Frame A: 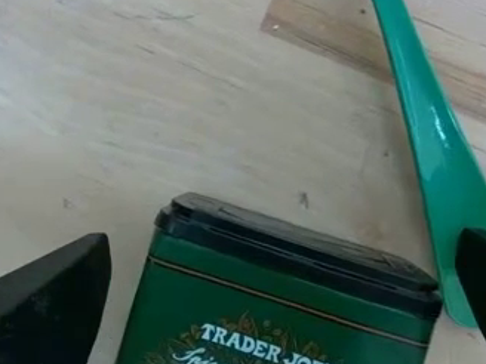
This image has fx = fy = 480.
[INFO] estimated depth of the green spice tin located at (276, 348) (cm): 8.8
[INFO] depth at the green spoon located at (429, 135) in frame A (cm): 11.4
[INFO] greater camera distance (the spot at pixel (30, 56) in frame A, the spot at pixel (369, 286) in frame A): spot at pixel (30, 56) in frame A
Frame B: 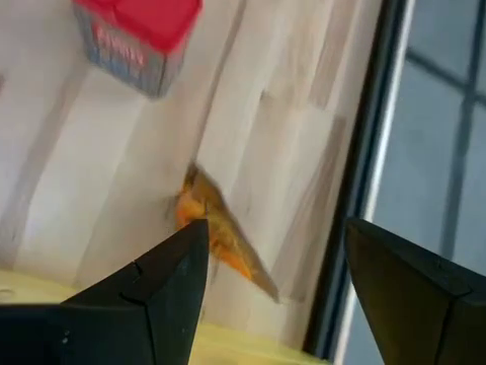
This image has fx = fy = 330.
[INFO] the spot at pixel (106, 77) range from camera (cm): 25.0
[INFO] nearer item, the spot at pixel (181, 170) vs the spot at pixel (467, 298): spot at pixel (467, 298)
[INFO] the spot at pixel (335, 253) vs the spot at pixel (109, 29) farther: spot at pixel (335, 253)
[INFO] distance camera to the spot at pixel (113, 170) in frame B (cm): 24.3
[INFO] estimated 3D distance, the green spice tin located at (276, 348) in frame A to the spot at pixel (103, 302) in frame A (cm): 3.8
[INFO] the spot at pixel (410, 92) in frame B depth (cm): 150.1
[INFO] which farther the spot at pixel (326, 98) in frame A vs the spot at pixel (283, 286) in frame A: spot at pixel (326, 98) in frame A
